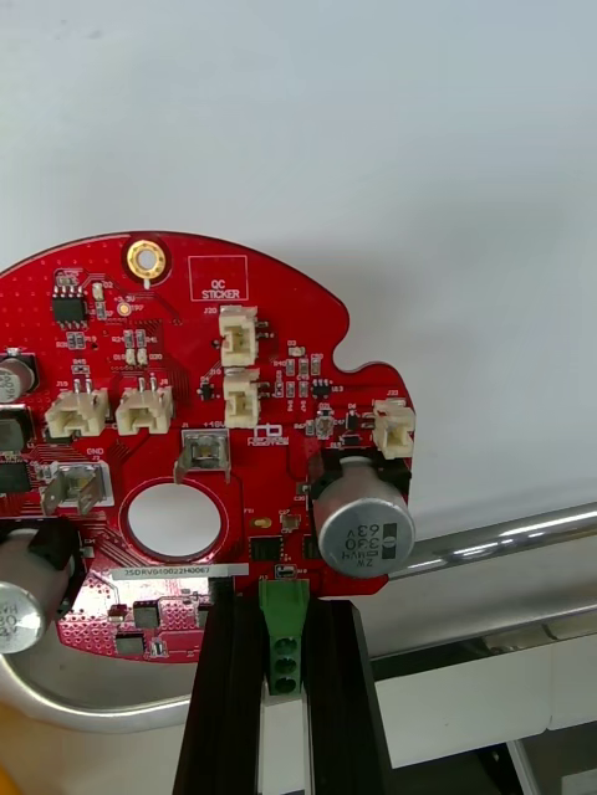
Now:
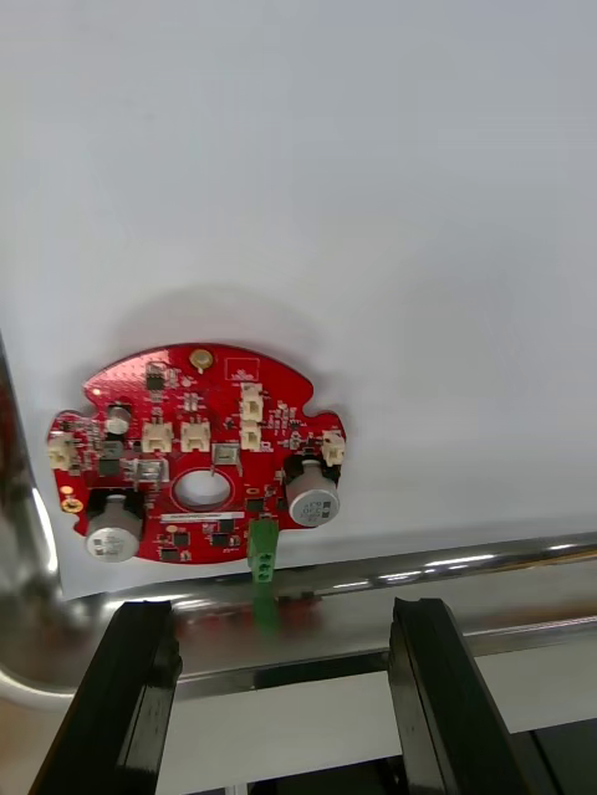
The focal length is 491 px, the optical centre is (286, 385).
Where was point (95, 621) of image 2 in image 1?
hidden
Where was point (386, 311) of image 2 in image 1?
[419, 233]
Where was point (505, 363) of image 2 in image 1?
[578, 279]
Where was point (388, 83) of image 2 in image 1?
out of view
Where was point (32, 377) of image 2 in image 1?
hidden
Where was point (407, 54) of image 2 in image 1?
out of view
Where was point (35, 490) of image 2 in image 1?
hidden
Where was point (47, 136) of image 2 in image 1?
out of view
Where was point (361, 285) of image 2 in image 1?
[384, 204]
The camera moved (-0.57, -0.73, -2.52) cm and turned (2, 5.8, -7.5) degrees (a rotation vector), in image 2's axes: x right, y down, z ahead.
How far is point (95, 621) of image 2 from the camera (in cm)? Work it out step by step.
In image 1: hidden, so can't triangulate
Estimated depth ~ 16.9 cm
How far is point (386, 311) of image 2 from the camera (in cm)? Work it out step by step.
In image 1: (419, 233)
Lens distortion: small
Corrected for the turn = (419, 233) rotated by (-2, -5.8, 7.5) degrees = (383, 270)
Shift in y = 270 - 311 = -41 px
Pixels from centre = 270 - 385 = -115 px
Depth = (focal length * move down - pixels from centre * move ahead) / shift = (491 * (-0.73) - (-115) * (-2.52)) / (-41) = (-358.43 - 289.8) / (-41) = -648.23 / (-41) = 15.8 cm
